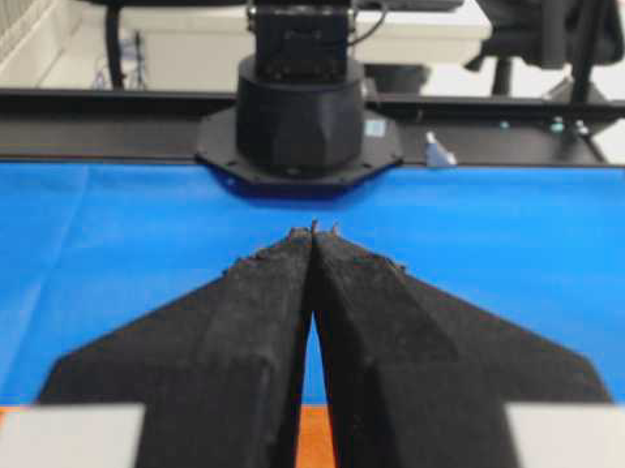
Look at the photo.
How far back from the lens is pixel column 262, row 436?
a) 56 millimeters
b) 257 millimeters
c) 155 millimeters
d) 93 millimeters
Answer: d
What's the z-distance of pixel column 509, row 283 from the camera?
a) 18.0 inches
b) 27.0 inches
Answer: b
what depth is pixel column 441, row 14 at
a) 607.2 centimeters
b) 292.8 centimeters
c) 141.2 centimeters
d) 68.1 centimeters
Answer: c
